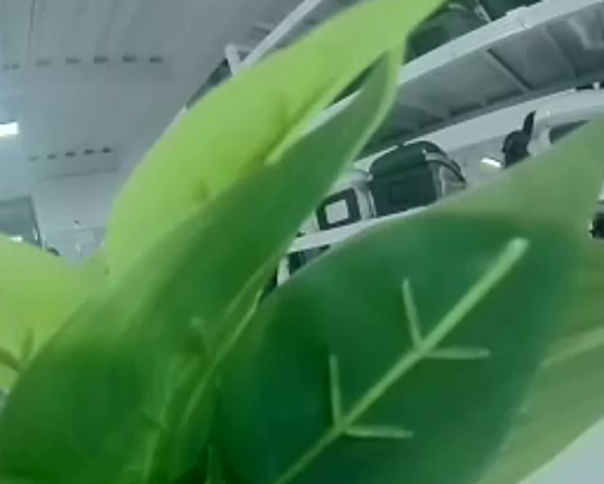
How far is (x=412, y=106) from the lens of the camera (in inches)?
56.04

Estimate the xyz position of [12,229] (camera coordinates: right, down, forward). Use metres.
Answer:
(-3.357, -0.402, 3.433)

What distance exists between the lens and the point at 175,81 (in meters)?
3.110

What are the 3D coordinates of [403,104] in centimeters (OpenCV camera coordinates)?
(36.9, -48.4, 138.0)

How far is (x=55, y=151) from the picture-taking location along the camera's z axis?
11.670ft

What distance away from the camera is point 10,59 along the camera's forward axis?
201.6cm

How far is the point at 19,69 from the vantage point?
7.066 ft

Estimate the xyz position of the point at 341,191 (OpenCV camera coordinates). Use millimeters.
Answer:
(163, -204, 1589)

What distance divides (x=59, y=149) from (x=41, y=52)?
1.708 m

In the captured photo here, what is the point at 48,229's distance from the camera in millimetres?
3564

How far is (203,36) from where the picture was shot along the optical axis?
269.6cm

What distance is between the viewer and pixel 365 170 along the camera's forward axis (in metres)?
1.501

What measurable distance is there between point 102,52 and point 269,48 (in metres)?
1.783

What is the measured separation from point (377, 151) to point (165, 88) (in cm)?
222.8

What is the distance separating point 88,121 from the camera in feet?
10.841
